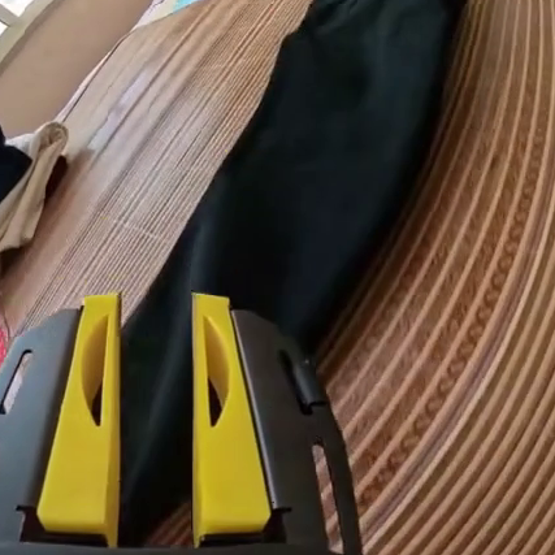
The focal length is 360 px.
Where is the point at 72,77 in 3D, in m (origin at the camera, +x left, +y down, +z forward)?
(0.985, -1.093, 1.562)

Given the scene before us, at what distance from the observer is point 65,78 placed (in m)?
1.54

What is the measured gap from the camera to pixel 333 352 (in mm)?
267

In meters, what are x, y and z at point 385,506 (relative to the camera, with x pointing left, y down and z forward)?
(-0.074, 0.131, 0.197)

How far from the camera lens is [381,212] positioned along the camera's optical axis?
11.29 inches

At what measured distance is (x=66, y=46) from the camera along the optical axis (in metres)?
1.49

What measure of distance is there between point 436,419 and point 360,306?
96 millimetres

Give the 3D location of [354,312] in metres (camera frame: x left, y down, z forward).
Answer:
(-0.057, 0.025, 0.275)

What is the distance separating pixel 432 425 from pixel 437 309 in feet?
0.24

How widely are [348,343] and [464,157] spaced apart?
0.18 metres

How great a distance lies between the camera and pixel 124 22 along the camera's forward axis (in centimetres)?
165.5

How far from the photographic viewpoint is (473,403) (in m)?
0.21

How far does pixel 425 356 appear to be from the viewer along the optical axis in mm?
235

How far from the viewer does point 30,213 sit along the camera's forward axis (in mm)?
705

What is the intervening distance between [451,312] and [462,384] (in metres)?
0.05

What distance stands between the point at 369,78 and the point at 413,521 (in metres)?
0.39

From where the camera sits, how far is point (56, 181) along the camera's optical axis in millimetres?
792

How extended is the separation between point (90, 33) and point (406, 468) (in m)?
2.21

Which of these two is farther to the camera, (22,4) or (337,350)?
(22,4)
